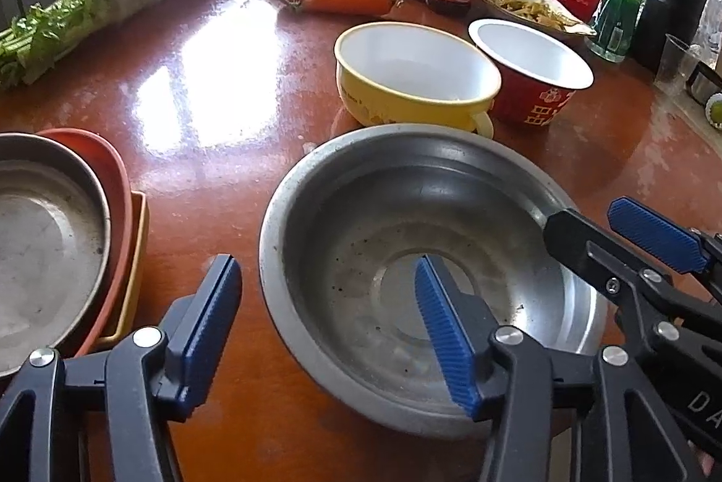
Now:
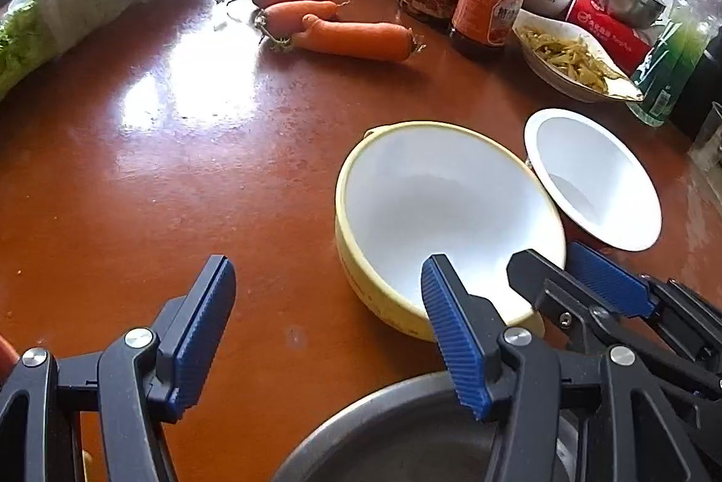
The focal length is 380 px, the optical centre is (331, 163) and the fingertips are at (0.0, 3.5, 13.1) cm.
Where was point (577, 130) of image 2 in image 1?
[516, 32]
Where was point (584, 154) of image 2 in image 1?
[526, 48]
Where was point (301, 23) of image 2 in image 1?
out of view
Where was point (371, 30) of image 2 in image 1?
out of view
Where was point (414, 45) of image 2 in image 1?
[394, 1]
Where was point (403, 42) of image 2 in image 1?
out of view
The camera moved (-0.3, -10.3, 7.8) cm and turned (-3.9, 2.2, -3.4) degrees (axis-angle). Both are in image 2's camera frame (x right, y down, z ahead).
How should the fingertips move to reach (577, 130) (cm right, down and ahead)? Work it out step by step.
Match in image 1: (516, 32)
Lens distortion: too large to triangulate
Depth by eye ≈ 21.9 cm
Right of the camera ≈ 16.7 cm
Down from the camera ≈ -2.3 cm
Offset = (right, down, depth) - fingertips = (16.7, -2.3, 21.9) - (0.0, 3.5, 13.1) = (16.7, -5.8, 8.8) cm
Would the fingertips close on that exact spot? no
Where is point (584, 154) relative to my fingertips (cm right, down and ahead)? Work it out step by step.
Match in image 1: (526, 48)
Lens distortion: too large to triangulate
Depth by eye ≈ 22.3 cm
Right of the camera ≈ 17.7 cm
Down from the camera ≈ -0.6 cm
Offset = (right, down, depth) - fingertips = (17.7, -0.6, 22.3) - (0.0, 3.5, 13.1) = (17.7, -4.1, 9.2) cm
Would the fingertips close on that exact spot? no
